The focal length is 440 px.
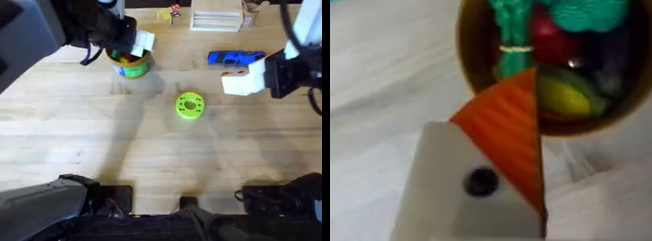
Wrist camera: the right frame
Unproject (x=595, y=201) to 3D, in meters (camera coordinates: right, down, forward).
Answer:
(0.089, 0.068, 0.370)

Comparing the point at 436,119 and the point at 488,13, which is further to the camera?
the point at 436,119

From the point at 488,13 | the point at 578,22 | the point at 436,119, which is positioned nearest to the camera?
the point at 578,22

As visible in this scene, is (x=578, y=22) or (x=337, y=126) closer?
(x=578, y=22)

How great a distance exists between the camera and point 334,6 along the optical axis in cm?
42.2

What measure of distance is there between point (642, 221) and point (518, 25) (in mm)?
195

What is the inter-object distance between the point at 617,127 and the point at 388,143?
207 mm

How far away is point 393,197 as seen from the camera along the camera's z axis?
411 mm

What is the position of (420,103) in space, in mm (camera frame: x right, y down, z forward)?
(-63, -16, 405)

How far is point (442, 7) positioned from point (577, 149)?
0.176 m

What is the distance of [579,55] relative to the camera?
0.325 m

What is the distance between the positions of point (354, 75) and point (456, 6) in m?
0.115

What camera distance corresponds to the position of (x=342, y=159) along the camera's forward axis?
422 mm

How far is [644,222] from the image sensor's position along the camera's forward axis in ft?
1.186

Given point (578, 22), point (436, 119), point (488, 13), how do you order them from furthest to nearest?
1. point (436, 119)
2. point (488, 13)
3. point (578, 22)

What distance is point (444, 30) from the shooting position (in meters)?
0.399

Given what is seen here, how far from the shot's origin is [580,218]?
0.373 meters

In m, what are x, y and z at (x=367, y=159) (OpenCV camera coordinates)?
(-0.111, 0.036, 0.417)

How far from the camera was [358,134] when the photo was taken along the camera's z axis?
419mm

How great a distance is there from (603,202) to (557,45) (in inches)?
5.56

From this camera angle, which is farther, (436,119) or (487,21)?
(436,119)

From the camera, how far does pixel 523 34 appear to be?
0.308 metres

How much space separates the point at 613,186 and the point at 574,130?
85 mm
